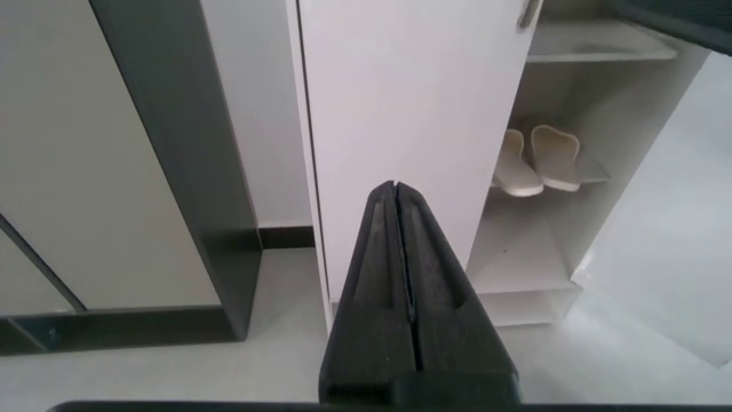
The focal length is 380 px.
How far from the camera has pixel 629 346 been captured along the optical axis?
0.77 metres

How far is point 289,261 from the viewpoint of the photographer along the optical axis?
2.948 feet

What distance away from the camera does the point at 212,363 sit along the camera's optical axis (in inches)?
28.63

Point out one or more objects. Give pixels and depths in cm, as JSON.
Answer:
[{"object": "white shelf", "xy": [597, 175], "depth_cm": 61.9}]

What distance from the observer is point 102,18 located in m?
0.35

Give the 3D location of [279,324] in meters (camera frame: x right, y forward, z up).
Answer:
(-0.181, 0.789, -0.238)

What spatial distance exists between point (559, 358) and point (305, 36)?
2.477 ft

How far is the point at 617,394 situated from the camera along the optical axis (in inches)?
27.64

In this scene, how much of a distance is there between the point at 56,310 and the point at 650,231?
989 millimetres

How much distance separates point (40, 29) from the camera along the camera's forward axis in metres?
0.35

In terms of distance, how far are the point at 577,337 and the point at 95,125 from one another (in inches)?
35.90

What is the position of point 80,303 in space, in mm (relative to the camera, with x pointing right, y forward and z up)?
(-492, 638, -158)

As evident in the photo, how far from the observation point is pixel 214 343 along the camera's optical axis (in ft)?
2.48

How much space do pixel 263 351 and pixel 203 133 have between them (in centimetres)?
44.1

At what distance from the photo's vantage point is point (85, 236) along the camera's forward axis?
0.53 m

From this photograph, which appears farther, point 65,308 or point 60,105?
point 65,308

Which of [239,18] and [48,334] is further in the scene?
[48,334]

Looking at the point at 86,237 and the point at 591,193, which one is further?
the point at 591,193
